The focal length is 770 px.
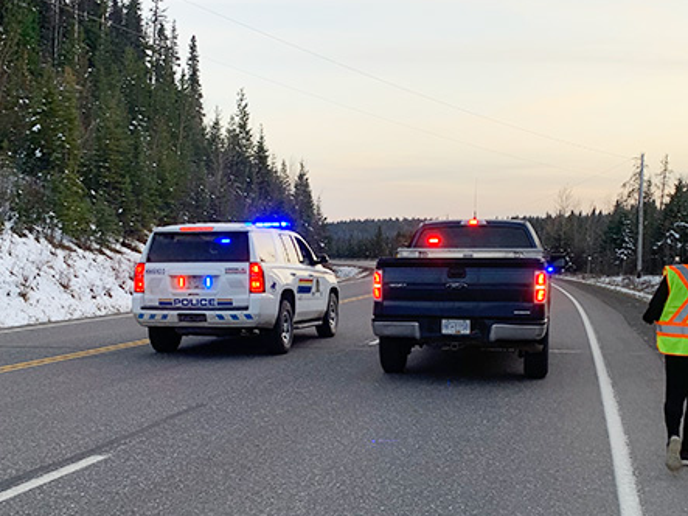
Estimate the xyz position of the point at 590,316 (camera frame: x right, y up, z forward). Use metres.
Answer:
(7.07, -1.67, 22.09)

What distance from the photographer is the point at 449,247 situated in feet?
40.2

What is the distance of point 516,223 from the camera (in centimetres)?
1202

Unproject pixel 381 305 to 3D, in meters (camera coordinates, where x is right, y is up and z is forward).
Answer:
(0.48, -0.61, 9.97)

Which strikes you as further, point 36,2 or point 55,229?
point 36,2

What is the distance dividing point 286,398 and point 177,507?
3697 mm

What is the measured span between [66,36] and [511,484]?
81.5m

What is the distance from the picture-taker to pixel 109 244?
118 ft

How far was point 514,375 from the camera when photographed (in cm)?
1051

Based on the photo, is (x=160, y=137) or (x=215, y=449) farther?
(x=160, y=137)

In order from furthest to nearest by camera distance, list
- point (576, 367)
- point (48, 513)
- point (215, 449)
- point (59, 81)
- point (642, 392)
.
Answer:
point (59, 81), point (576, 367), point (642, 392), point (215, 449), point (48, 513)

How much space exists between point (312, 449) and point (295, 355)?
6042mm

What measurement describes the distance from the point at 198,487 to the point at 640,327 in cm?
1588

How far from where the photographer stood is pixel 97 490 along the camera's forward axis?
16.7 ft

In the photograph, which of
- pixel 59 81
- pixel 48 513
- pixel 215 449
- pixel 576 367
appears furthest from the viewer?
pixel 59 81

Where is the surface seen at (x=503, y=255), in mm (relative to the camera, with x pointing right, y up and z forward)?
(2268, 31, 10965)

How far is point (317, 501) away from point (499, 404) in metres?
3.87

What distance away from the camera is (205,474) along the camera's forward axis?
18.1ft

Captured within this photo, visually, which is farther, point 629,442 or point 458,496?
point 629,442

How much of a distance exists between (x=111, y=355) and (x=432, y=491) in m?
7.83

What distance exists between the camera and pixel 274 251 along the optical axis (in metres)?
12.9

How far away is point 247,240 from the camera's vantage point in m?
12.0

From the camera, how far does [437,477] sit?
5536 millimetres
